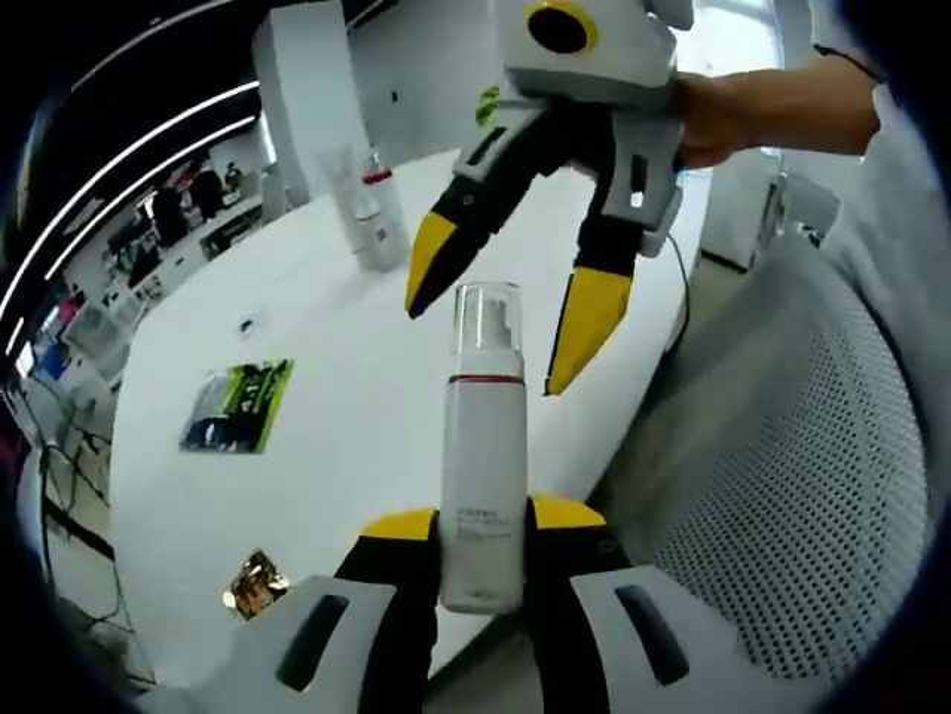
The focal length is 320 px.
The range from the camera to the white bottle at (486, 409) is 10.1 centimeters.
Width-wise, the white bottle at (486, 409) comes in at 2.6 centimeters.
